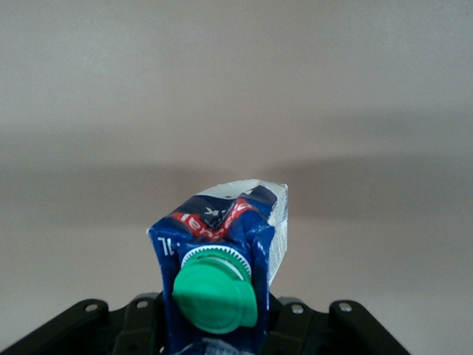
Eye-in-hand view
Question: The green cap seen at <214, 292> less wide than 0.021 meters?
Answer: no

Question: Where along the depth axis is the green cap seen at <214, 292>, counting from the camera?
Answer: 11.1 centimeters

